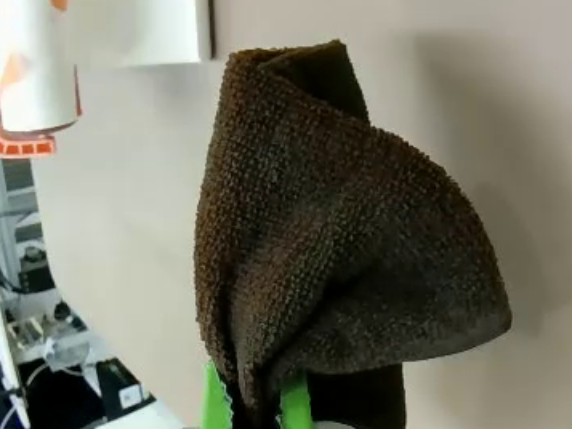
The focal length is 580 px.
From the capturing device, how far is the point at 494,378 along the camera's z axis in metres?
0.22

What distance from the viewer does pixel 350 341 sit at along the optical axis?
0.422ft

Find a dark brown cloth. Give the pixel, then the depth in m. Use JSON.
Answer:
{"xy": [340, 268], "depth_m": 0.126}

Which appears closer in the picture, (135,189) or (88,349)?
(135,189)

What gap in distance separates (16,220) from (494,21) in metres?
1.97

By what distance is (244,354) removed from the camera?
0.12 metres

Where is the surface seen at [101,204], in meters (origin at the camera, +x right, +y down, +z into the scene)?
(-0.175, -0.010, 0.538)

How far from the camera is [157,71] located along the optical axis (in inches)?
15.31

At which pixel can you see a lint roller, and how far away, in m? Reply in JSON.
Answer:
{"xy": [24, 26], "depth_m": 0.267}

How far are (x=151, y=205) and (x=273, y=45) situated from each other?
20.2 cm

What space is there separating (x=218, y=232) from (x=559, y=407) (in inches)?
6.14

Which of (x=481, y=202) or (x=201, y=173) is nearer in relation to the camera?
(x=481, y=202)

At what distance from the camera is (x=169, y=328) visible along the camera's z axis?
1.549 feet

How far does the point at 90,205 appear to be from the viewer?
56.7cm

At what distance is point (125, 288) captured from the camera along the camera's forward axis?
0.54m

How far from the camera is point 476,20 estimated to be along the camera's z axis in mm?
195

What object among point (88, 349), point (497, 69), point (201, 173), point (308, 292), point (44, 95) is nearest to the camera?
point (308, 292)

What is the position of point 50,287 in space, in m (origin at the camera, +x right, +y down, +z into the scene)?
(-0.873, 0.272, 2.044)

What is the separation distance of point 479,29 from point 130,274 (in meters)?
0.40

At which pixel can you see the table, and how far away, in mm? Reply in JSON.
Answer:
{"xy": [491, 4], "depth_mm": 189}
